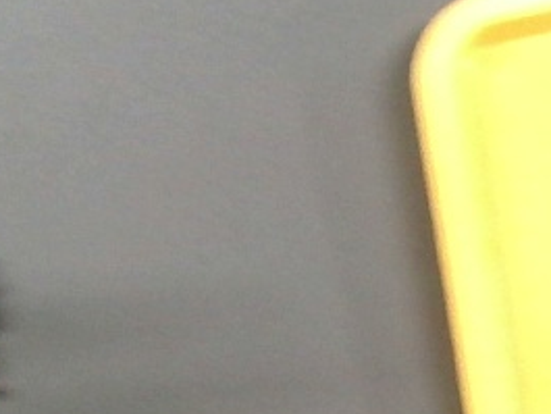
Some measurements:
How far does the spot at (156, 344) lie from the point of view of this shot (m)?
0.420 m
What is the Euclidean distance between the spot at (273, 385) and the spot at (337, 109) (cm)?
14.7 cm
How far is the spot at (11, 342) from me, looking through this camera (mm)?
426 mm
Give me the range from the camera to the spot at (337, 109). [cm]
39.2 cm
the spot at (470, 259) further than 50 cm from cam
no
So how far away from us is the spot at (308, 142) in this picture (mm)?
396 mm
